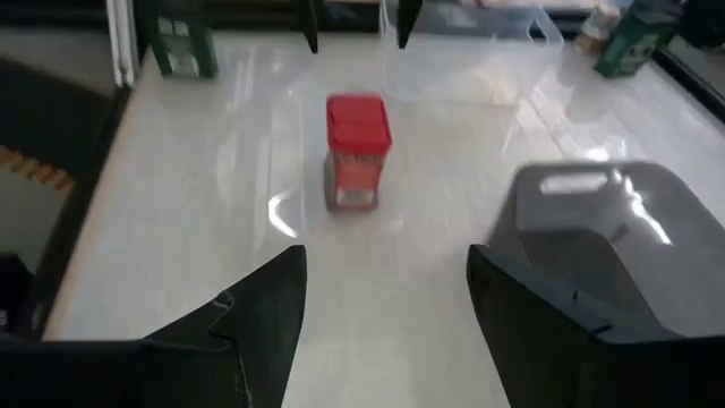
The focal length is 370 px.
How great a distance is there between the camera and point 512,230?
10.19 inches

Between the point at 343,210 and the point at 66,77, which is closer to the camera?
the point at 343,210

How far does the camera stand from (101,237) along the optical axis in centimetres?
29.0

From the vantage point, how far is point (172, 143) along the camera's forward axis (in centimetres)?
36.0

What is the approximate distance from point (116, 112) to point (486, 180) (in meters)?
0.386

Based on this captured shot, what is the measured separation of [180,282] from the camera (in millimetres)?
274

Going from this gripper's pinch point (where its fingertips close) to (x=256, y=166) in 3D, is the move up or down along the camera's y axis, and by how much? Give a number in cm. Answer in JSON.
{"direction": "up", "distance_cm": 5.5}

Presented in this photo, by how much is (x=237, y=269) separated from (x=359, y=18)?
391 mm

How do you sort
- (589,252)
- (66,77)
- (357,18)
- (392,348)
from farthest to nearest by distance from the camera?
1. (357,18)
2. (66,77)
3. (589,252)
4. (392,348)

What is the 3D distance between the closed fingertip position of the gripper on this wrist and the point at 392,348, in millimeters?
173

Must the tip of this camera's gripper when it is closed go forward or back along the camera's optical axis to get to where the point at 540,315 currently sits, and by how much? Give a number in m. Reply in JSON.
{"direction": "back", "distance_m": 0.038}

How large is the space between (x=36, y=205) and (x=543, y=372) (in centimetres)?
38.2

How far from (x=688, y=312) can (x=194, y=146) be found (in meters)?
0.434

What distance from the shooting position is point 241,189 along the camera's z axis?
0.333 m

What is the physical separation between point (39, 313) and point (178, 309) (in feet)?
0.297

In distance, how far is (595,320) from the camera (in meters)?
0.063

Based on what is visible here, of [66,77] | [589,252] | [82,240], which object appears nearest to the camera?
[82,240]

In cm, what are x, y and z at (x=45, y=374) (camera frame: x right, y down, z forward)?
(-2.9, 1.6, 3.4)

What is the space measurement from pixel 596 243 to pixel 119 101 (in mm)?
494

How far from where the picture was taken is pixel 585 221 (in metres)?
0.325

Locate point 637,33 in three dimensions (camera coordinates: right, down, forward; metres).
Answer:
(0.361, -0.221, 0.472)

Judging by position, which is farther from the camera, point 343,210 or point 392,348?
point 343,210

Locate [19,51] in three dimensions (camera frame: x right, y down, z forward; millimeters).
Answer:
(-394, -176, 423)

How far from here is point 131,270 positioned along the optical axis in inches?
10.87

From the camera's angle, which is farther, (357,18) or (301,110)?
(357,18)

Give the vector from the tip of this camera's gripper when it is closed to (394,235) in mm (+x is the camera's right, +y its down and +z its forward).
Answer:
(20, 9, 209)

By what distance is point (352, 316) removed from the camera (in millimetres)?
271
